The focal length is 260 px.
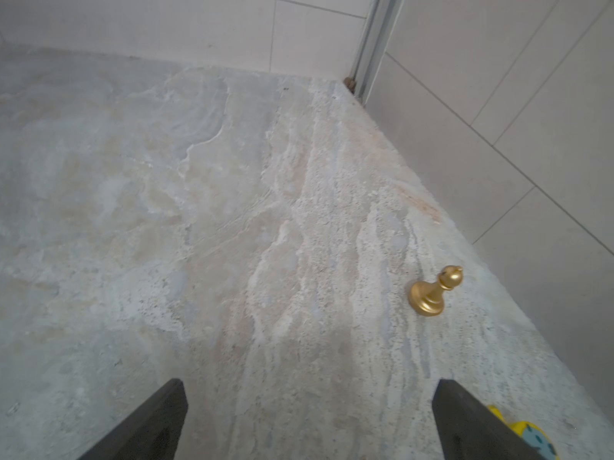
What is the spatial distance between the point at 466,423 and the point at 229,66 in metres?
0.452

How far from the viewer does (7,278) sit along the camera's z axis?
14.2 centimetres

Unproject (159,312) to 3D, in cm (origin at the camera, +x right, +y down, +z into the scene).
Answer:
(-8.6, 4.5, 14.9)

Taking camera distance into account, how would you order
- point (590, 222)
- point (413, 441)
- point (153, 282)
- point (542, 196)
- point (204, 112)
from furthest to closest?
point (204, 112), point (542, 196), point (590, 222), point (153, 282), point (413, 441)

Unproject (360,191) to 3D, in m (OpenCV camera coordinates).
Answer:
(0.055, -0.035, 0.265)

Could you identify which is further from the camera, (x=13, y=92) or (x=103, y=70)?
(x=103, y=70)

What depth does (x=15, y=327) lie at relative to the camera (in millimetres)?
128

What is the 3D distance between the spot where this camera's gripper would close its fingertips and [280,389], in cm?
5.3

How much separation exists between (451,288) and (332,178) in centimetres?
14.9

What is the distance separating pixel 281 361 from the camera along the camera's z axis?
14.6cm

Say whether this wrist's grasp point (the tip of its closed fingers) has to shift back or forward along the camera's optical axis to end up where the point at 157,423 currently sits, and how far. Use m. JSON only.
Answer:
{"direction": "back", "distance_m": 0.019}

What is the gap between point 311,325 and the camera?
0.535 feet

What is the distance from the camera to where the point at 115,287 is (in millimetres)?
151

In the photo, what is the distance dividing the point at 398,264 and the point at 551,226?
0.456 ft

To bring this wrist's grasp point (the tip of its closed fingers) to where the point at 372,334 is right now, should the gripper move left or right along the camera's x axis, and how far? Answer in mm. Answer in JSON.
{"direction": "right", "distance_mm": 43}

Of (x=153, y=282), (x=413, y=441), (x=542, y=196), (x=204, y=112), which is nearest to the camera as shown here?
(x=413, y=441)

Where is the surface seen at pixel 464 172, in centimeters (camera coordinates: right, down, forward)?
(17.1, -5.8, 28.2)

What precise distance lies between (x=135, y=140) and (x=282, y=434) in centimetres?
24.6

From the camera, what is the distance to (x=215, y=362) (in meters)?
0.138

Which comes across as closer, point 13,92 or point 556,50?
point 556,50

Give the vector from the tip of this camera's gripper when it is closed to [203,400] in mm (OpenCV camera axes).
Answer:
(-53, 25, 34)

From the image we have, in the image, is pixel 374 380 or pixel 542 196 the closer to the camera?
pixel 374 380

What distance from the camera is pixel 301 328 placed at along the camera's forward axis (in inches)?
6.31

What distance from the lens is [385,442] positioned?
131 mm

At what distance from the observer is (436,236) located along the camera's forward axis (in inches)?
9.84

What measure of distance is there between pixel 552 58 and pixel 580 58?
18mm

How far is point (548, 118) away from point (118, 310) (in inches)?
13.49
